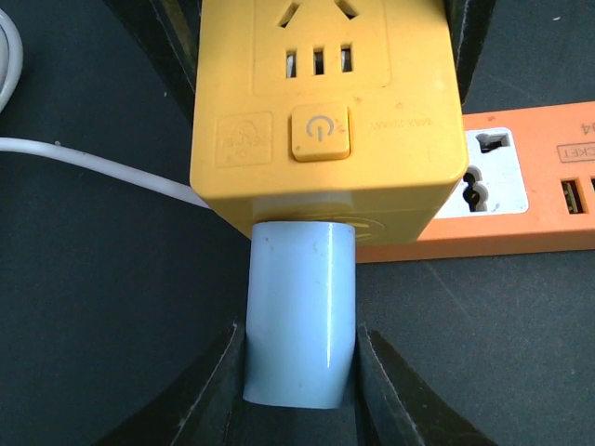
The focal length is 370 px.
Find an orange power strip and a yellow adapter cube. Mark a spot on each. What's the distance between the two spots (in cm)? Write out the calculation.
Orange power strip: at (554, 137), depth ~ 13.1 cm
Yellow adapter cube: at (329, 120), depth ~ 7.6 cm
Offset in the image plane ~ 8.7 cm
Depth offset = 13.1 - 7.6 = 5.5 cm
Straight-line distance = sqrt(offset in the image plane**2 + depth offset**2) = sqrt(8.7**2 + 5.5**2) = 10.3 cm
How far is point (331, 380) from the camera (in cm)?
8.0
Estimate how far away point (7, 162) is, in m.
0.208
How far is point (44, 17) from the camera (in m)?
0.233
